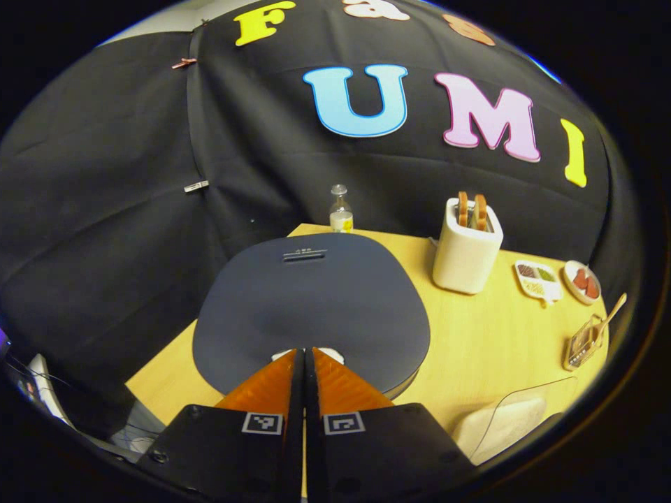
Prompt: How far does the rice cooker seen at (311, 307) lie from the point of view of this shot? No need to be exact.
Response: roughly 8 inches

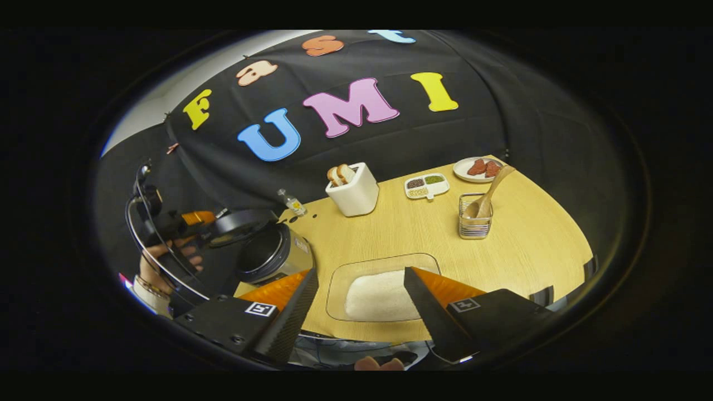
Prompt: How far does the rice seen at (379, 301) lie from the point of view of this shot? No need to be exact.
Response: roughly 12 inches

